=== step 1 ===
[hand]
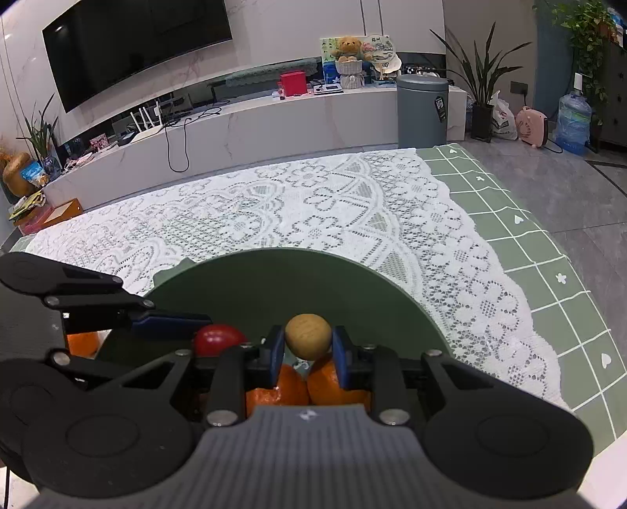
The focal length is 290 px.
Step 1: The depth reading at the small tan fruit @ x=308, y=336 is 13.9 cm.
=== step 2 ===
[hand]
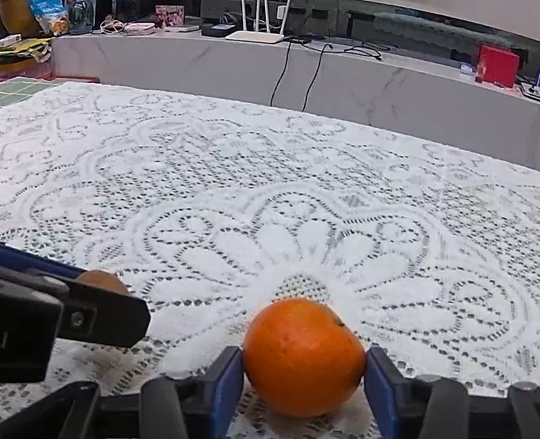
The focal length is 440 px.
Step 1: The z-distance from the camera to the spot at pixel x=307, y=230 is 32.9 cm.
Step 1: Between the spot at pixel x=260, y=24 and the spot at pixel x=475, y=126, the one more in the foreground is the spot at pixel x=260, y=24.
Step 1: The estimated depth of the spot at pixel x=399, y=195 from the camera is 35.7 cm.
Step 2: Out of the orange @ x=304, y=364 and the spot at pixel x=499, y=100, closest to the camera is the orange @ x=304, y=364.
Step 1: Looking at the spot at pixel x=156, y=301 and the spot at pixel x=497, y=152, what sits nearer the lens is the spot at pixel x=156, y=301.
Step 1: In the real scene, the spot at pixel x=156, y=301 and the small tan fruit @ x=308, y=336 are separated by 10.6 cm, point to point.
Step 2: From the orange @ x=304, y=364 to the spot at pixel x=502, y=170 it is 34.7 cm.
